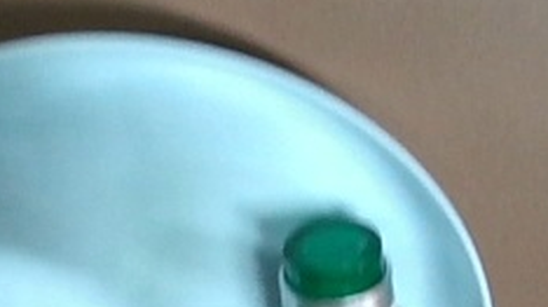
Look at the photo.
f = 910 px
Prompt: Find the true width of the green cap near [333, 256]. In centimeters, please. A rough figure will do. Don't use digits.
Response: Two centimetres

